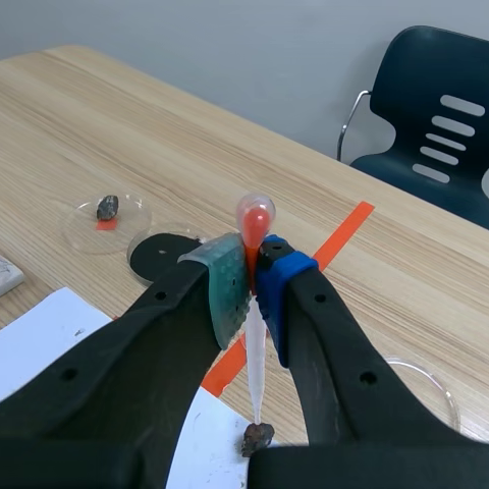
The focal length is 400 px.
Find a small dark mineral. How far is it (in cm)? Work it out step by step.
Location: (258, 437)
Endpoints: (242, 440), (271, 440)
Size in the image = 271 − 242 = 29 px
Real size ≈ 2.1 cm
Distance from the camera = focal length × real size ÷ size in the image = 400 × 2.1 ÷ 29 = 29.0 cm
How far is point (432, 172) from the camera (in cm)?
115.2
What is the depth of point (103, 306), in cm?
36.8
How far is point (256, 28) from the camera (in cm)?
98.9
